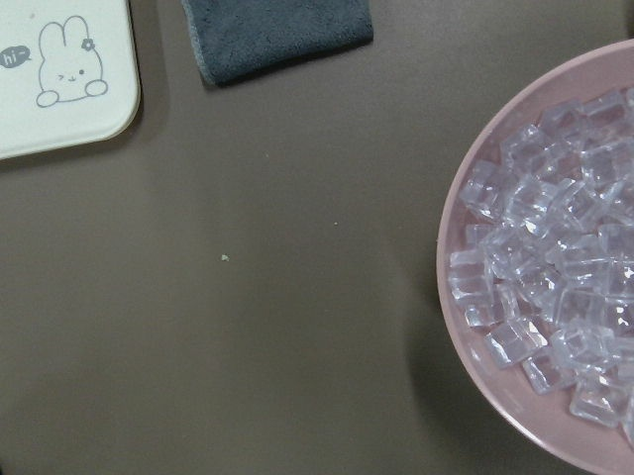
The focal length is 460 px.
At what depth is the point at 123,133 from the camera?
34.5 centimetres

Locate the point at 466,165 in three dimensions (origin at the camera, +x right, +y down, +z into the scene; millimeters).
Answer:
(69, -33, 213)

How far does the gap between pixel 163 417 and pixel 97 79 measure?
0.26m

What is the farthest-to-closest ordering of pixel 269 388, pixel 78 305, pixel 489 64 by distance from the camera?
1. pixel 78 305
2. pixel 269 388
3. pixel 489 64

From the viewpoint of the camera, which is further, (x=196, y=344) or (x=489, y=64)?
(x=196, y=344)

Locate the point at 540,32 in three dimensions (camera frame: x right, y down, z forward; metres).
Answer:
(0.145, -0.133, 0.298)

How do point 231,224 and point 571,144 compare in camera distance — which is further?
point 231,224

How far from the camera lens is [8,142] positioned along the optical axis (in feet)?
1.17

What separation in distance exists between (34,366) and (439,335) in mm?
311

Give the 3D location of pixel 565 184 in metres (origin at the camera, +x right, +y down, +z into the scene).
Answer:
(0.135, -0.028, 0.249)

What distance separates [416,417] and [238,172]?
21.2cm

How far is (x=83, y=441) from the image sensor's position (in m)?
0.35

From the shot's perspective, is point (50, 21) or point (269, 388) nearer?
point (269, 388)

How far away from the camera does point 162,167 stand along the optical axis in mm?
340

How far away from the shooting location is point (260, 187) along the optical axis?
0.33 meters

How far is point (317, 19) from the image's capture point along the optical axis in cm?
31.0

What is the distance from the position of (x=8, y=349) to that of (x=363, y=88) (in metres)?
0.34

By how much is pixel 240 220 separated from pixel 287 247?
0.133 feet

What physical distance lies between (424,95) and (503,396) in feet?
0.64

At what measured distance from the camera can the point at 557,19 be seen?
29.7 cm

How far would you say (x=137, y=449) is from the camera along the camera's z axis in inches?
13.58

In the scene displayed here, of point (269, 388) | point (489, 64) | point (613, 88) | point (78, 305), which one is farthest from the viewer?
point (78, 305)

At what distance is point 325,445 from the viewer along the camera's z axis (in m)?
0.32
